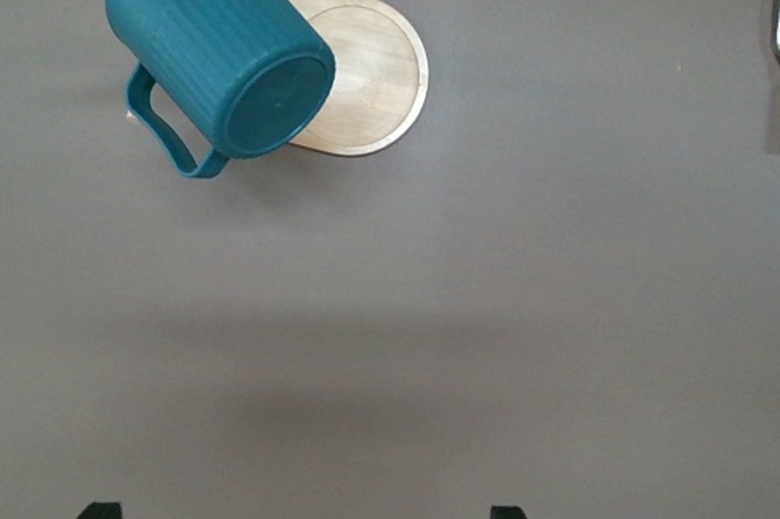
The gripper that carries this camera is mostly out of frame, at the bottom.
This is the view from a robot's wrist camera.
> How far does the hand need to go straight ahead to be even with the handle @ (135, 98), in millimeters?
~213 mm.
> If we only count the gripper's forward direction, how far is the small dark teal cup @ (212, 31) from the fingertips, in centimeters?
~13 cm.
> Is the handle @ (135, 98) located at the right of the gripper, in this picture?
Nope.
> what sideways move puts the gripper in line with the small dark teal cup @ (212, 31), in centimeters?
5 cm left.
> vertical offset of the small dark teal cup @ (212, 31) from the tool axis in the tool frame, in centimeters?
17 cm up.
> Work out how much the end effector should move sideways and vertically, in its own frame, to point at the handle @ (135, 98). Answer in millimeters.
115 mm left, then 152 mm up.
